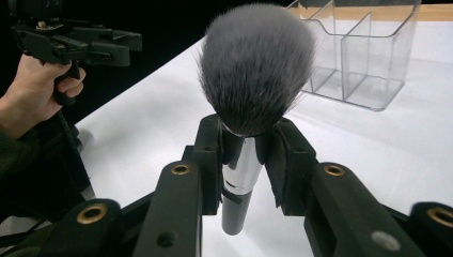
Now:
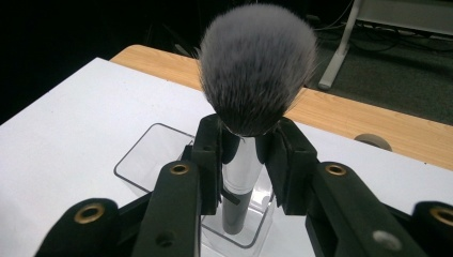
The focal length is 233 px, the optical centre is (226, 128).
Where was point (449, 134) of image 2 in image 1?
out of view
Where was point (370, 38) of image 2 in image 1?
out of view
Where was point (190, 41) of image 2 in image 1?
hidden
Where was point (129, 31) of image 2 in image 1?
hidden
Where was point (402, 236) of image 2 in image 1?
on the gripper
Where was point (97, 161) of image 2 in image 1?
hidden
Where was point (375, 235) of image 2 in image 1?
on the gripper
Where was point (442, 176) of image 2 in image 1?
out of view
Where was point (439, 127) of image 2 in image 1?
out of view
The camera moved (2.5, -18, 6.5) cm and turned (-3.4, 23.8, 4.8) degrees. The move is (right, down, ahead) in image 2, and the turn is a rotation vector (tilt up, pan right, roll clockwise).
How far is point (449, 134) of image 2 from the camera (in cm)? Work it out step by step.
Same point in image 1: out of view, so can't triangulate
Depth ≈ 32.3 cm
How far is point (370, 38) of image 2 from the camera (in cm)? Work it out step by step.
Same point in image 1: out of view, so can't triangulate
Depth ≈ 161.6 cm
